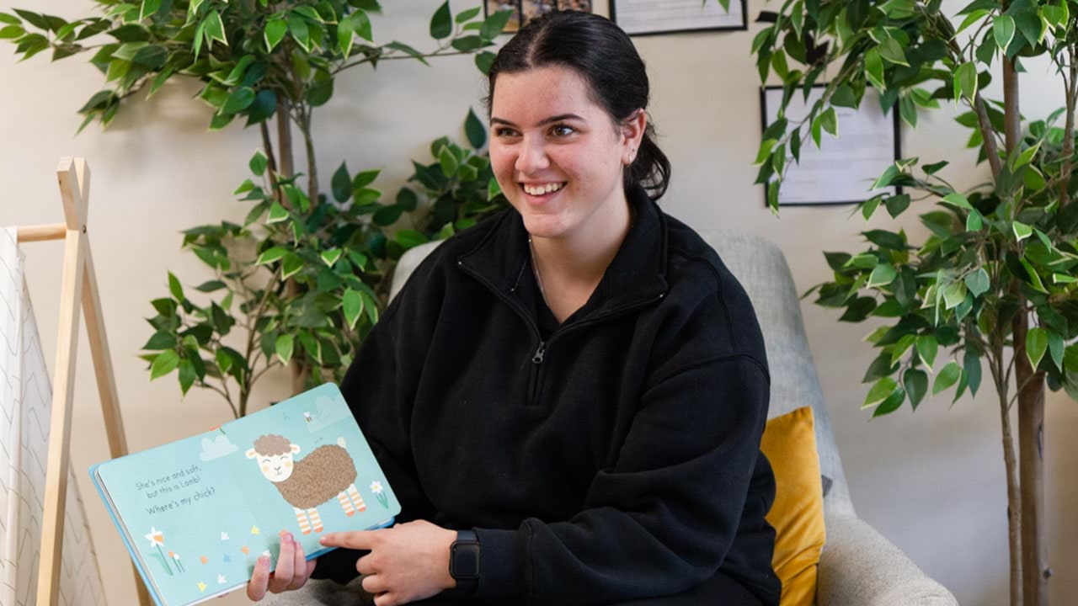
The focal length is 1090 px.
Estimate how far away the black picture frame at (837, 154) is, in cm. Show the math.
Edges: (762, 128), (900, 128)
Real span ≈ 28.3 cm
Apparent span = 900 - 762 = 138 px
Depth = focal length * real span / apparent span = 1090 * 28.3 / 138 = 223.5 cm
